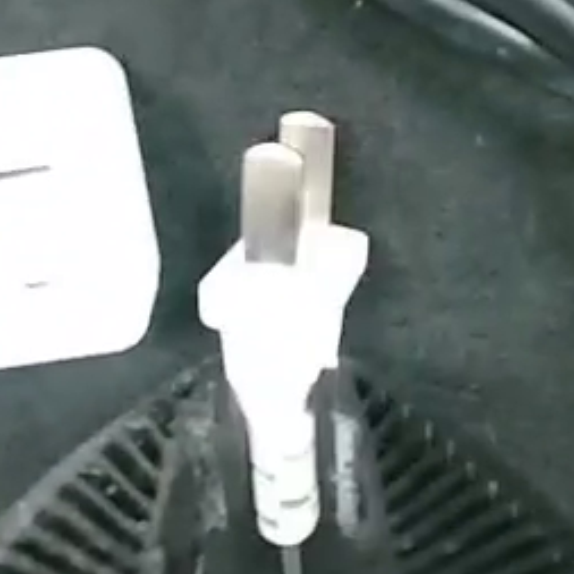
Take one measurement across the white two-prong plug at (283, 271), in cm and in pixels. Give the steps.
True span ≈ 4.2 cm
Edge pixels: (249, 452), (313, 113)
Span in pixels = sqrt((313 - 249)^2 + (452 - 113)^2) = 345 px
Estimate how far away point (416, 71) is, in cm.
12.0
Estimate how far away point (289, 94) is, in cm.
11.9
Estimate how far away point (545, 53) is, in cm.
11.5
